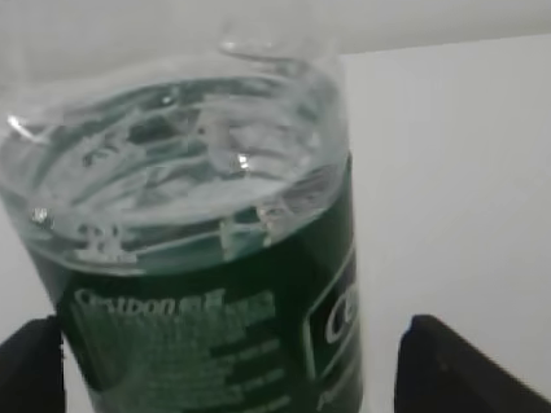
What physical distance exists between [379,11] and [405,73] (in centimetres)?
5.1

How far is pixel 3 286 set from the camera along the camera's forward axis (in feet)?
0.707

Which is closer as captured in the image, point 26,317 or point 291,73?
point 26,317

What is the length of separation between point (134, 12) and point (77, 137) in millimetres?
90

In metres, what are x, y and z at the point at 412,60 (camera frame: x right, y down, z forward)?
(0.069, -0.074, 0.329)

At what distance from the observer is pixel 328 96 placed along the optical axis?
0.310 meters

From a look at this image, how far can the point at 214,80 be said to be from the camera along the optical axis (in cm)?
33.4

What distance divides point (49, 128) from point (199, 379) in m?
0.245

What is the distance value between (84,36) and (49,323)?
0.283 m

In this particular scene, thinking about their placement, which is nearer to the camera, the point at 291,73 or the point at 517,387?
the point at 517,387

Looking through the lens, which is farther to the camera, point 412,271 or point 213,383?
point 412,271

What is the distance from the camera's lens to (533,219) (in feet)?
0.706

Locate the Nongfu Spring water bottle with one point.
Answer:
(192,308)

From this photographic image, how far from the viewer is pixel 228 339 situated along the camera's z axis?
0.097m

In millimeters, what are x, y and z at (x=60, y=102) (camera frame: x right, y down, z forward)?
(-116, -56, 338)

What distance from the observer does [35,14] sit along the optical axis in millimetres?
352

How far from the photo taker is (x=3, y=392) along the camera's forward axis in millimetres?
88

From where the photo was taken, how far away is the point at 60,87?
358mm
